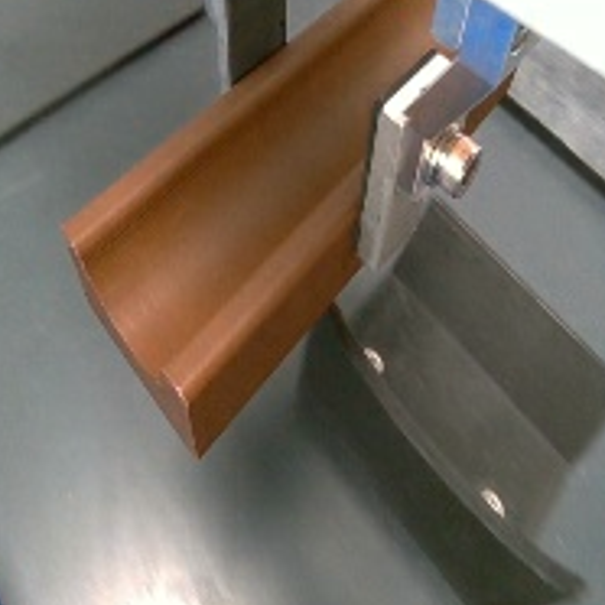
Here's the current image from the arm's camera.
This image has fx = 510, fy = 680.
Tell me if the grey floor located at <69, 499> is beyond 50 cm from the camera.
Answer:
no
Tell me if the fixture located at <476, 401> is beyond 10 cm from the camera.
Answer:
yes
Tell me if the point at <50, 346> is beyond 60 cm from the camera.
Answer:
no
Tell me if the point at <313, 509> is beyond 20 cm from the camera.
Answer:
yes
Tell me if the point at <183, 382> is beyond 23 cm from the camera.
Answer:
no
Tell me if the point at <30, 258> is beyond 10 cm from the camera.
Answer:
yes
